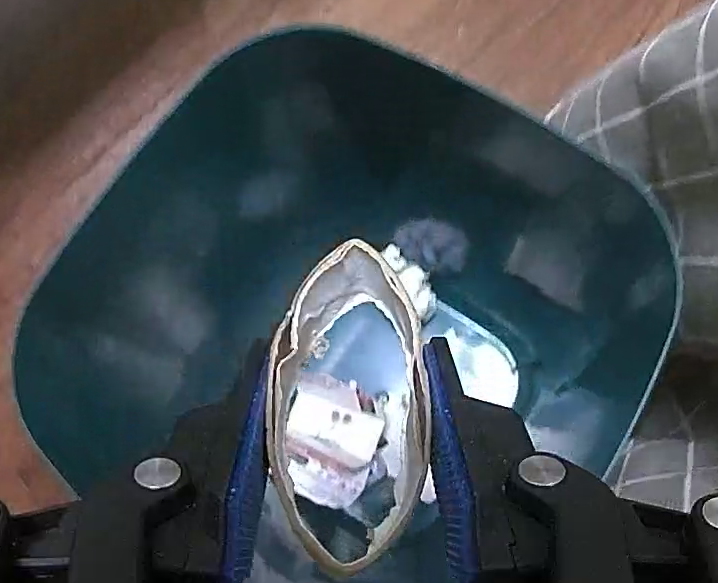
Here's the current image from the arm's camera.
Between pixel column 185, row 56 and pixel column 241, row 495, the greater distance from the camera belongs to pixel column 185, row 56.
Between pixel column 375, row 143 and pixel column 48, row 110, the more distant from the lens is pixel column 48, row 110.
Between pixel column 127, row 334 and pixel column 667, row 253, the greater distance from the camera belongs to pixel column 127, row 334.
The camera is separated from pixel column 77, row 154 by 59 cm.
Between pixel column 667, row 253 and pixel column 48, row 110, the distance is 64 cm.
